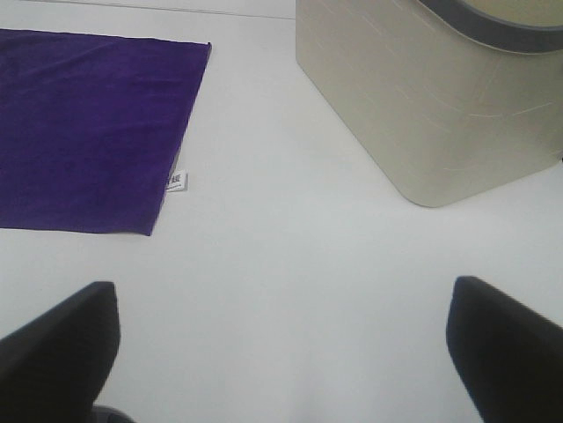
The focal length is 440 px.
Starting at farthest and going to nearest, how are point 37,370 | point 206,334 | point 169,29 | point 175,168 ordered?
1. point 169,29
2. point 175,168
3. point 206,334
4. point 37,370

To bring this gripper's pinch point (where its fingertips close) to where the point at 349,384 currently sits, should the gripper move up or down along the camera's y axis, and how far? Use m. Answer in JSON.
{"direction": "down", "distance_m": 0.110}

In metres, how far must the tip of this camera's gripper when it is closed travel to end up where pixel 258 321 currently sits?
0.253

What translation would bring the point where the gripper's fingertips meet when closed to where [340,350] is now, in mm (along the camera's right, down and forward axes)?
(47, 90, 229)

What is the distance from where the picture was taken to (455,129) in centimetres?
35.1

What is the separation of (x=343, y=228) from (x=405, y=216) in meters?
0.064

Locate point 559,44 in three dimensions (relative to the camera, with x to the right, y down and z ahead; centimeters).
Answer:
(18.0, -9.8, 28.7)

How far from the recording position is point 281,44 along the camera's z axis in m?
0.625

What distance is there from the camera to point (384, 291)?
38.3 centimetres

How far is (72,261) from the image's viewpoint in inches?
15.80

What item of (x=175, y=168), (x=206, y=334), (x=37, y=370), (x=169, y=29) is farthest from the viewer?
(x=169, y=29)

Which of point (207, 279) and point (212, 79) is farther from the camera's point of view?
point (212, 79)

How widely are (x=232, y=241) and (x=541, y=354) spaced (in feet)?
1.133

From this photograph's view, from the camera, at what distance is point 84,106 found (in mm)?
518

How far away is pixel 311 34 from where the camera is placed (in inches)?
20.20

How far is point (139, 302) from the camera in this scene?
0.374 metres

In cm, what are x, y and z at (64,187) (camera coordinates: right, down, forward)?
(-21.6, -0.9, 44.3)

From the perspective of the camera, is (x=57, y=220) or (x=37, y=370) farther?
(x=57, y=220)

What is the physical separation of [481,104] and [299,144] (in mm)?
213

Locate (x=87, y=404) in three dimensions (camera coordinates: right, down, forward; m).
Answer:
(-0.045, 0.048, 0.103)

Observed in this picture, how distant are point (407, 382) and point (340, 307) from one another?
2.95 inches

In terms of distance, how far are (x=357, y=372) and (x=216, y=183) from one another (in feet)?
0.753

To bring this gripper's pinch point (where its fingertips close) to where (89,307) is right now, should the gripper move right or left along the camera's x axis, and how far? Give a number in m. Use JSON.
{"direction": "left", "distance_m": 0.045}

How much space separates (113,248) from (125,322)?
77 millimetres

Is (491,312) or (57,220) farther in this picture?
(57,220)

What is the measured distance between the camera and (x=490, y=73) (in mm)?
306

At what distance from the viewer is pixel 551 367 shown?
3.15 inches
